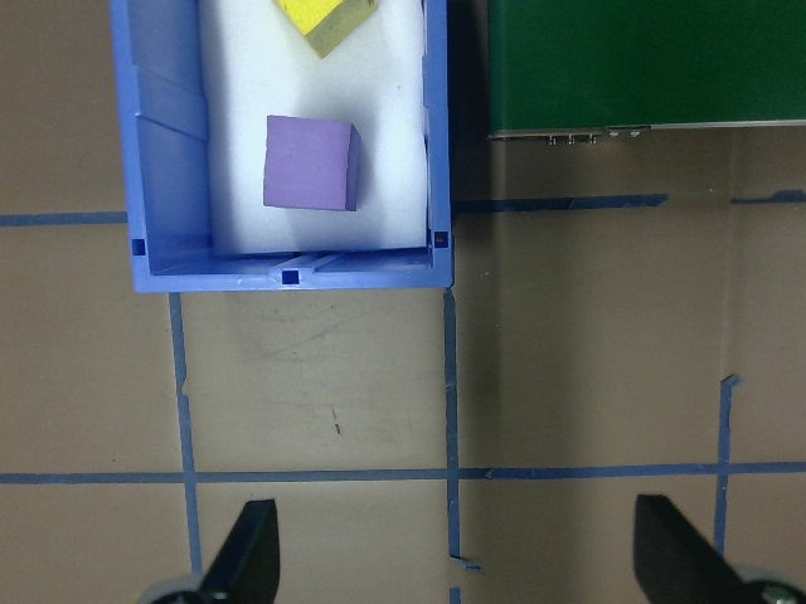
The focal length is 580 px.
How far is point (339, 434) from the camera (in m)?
0.531
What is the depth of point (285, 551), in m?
0.553
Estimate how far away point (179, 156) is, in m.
0.417
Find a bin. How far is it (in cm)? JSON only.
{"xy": [163, 125], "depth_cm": 39.4}
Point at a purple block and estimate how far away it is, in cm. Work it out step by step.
Location: (311, 162)
Edges: (307, 210), (314, 118)
Size in pixels = √((314 − 307)² + (210 − 118)²) = 92 px
Actual size ≈ 6.3 cm
Distance = focal length × actual size ÷ size in pixels = 580 × 6.3 ÷ 92 = 39.7 cm
